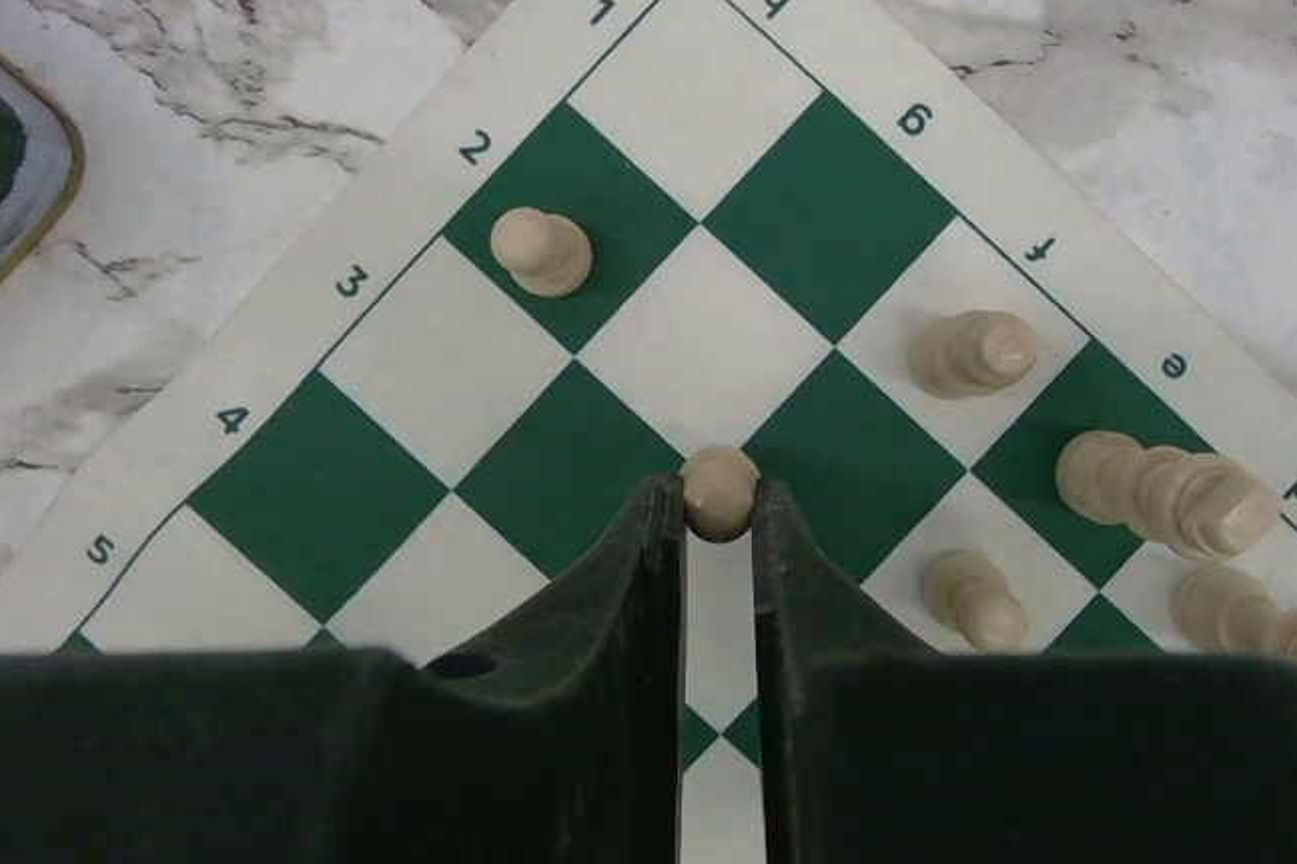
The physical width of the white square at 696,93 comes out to 36 millimetres.
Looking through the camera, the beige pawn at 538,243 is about 151 millimetres away.
